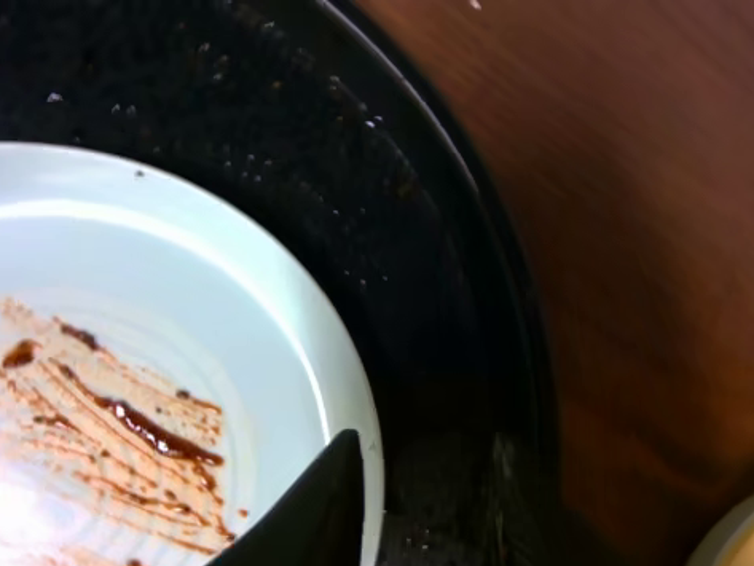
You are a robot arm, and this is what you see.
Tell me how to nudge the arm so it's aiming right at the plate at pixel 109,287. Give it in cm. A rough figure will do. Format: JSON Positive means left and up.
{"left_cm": 9, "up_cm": 1}
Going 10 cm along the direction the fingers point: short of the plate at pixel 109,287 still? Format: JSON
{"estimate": false}
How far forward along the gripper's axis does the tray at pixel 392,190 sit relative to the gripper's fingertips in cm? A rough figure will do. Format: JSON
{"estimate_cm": 11}
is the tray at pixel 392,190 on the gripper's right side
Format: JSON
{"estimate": false}
